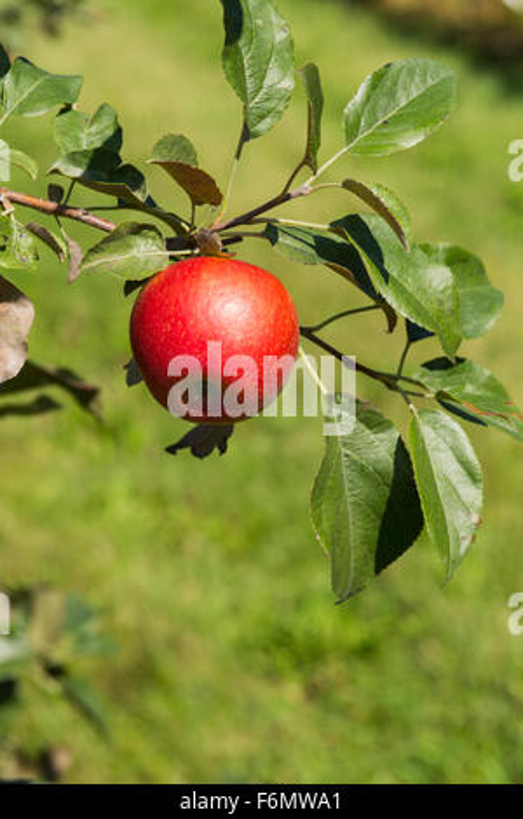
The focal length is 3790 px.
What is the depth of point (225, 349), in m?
1.580
